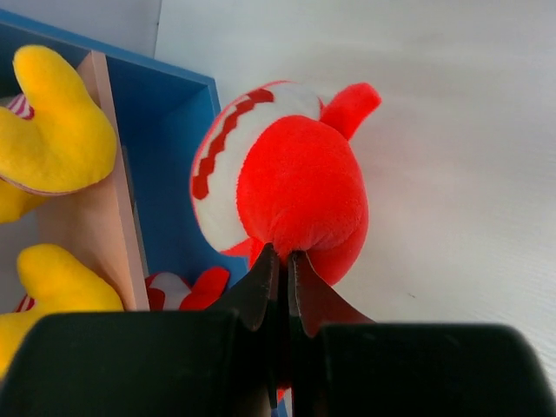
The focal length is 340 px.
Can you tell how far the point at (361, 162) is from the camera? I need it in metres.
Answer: 0.297 m
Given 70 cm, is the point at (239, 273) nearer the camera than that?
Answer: yep
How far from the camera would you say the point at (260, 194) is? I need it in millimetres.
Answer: 147 mm
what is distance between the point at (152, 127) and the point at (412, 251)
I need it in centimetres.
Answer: 37.4 cm
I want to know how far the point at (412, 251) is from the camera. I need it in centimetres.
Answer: 27.4 cm
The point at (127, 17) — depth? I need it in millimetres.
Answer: 474 mm
